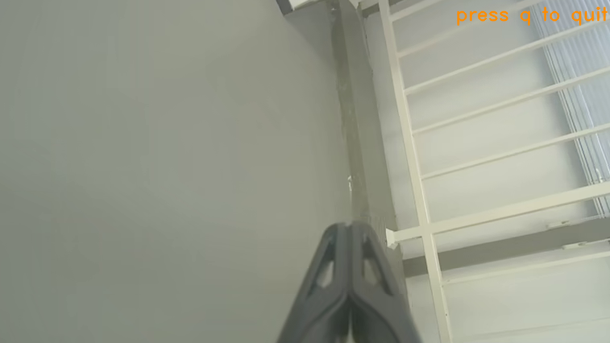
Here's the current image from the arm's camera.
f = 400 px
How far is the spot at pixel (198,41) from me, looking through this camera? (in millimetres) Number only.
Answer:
882
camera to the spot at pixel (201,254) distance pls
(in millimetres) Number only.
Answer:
750
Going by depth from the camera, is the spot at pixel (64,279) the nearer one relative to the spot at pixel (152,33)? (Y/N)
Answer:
Y
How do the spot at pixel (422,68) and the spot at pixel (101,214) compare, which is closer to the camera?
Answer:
spot at pixel (101,214)
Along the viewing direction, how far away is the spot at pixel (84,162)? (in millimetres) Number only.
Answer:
617
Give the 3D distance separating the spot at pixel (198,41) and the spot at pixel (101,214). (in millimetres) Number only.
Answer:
439
